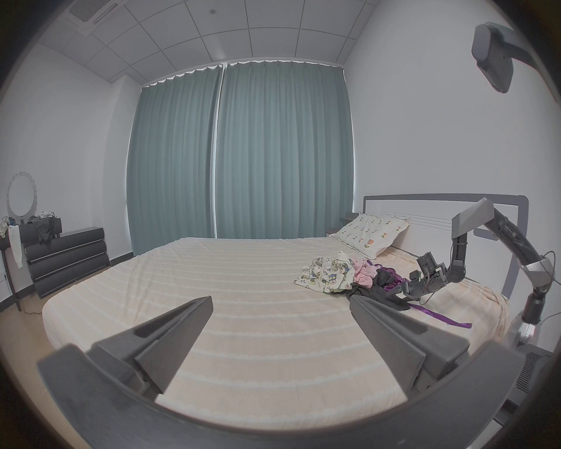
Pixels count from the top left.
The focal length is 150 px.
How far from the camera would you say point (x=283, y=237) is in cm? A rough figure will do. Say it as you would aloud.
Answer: one hundred ninety-one centimetres
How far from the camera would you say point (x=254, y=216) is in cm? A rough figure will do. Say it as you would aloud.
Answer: one hundred eighty-six centimetres
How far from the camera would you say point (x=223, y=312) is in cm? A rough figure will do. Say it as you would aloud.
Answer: forty-six centimetres
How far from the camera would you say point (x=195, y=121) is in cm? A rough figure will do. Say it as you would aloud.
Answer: one hundred sixty-four centimetres
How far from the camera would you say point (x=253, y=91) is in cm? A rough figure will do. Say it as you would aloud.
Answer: one hundred sixty-two centimetres
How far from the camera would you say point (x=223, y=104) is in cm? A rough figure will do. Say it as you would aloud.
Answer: one hundred sixty-three centimetres
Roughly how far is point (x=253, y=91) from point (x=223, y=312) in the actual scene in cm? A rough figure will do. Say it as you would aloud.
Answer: two hundred thirty-eight centimetres
